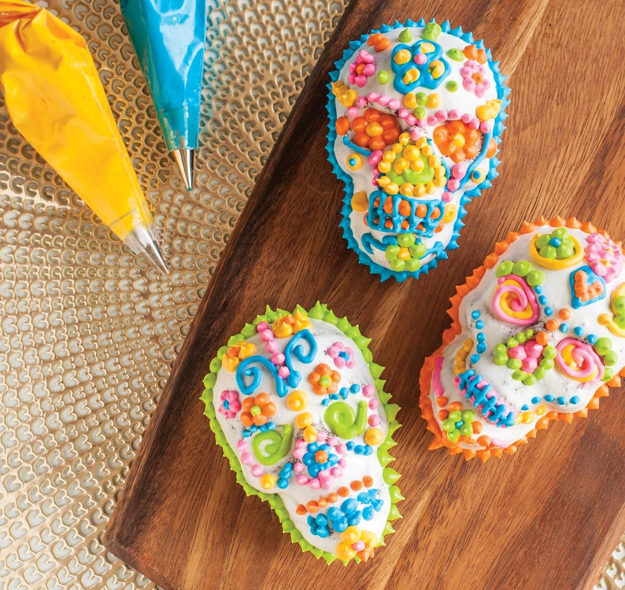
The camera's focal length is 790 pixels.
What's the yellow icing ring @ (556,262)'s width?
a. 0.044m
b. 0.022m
b
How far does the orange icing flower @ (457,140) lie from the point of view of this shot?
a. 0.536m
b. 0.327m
b
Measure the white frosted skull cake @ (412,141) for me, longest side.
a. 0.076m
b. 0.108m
b
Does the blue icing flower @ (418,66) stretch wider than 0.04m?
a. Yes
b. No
b
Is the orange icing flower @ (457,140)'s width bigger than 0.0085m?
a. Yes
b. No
a
